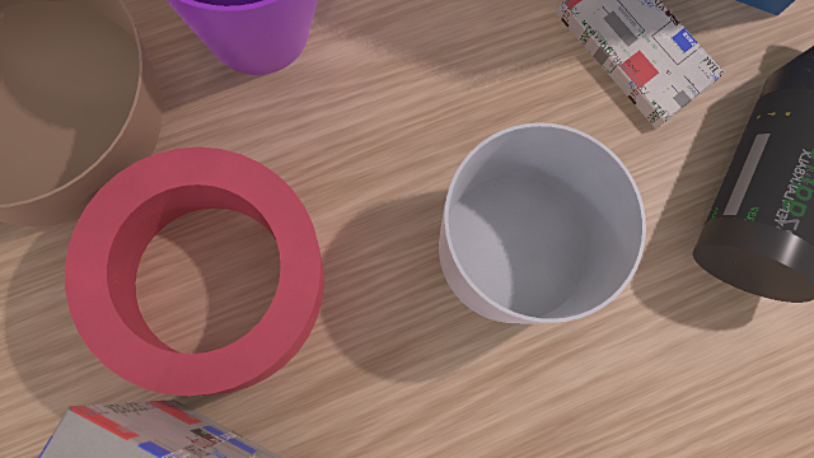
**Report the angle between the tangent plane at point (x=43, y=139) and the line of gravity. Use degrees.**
90 deg

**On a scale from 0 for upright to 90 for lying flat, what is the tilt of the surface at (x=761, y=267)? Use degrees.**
0 deg

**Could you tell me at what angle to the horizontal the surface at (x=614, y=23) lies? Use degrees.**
0 deg

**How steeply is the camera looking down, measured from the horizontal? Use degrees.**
78 deg

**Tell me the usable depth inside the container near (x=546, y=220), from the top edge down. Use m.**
0.065m

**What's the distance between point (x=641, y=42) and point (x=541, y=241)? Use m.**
0.123m

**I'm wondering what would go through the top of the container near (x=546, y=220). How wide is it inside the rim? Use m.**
0.085m

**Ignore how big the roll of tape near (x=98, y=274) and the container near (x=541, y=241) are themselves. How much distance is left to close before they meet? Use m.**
0.056m

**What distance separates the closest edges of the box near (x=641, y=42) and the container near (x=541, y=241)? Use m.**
0.066m

